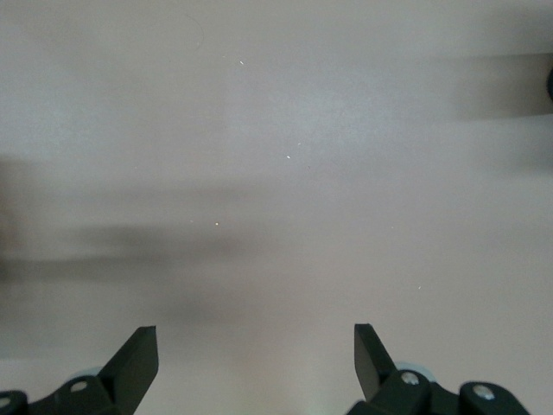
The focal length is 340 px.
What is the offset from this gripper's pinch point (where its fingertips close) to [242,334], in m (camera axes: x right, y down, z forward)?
(-0.058, 0.178, 0.469)

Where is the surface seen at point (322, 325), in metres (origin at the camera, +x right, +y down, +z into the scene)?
(0.083, 0.220, 0.630)

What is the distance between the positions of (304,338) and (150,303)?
29.7 cm

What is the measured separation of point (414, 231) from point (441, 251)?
0.210 ft

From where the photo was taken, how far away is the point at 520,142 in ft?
1.873

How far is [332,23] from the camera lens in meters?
0.538

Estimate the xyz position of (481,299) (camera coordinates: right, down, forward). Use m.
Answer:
(0.381, 0.170, 0.621)

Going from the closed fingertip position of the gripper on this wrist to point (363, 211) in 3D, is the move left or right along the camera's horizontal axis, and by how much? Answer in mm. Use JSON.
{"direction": "right", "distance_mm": 161}

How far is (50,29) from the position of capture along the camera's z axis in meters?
0.538

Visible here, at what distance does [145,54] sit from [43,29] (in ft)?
0.548

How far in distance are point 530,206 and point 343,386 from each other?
1.582 feet

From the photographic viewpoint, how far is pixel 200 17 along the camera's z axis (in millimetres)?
537

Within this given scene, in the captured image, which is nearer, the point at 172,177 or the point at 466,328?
the point at 172,177

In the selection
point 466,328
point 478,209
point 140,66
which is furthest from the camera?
point 466,328

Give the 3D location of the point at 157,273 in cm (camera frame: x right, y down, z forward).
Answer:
(-22.2, 11.9, 61.2)

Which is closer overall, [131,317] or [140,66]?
[140,66]

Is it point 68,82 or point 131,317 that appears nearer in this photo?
point 68,82

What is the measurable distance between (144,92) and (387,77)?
1.331 ft

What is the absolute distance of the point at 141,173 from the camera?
58.0 cm

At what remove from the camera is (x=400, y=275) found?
613 mm

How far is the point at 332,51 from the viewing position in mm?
545

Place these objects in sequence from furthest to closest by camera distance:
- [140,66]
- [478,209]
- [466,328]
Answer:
[466,328], [478,209], [140,66]

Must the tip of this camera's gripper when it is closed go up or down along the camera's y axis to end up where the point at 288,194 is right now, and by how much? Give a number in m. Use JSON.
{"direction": "up", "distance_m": 0.084}

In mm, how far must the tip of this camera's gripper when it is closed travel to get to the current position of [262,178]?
433

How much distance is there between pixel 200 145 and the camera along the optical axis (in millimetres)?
572

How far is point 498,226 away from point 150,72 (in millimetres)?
661

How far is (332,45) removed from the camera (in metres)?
0.544
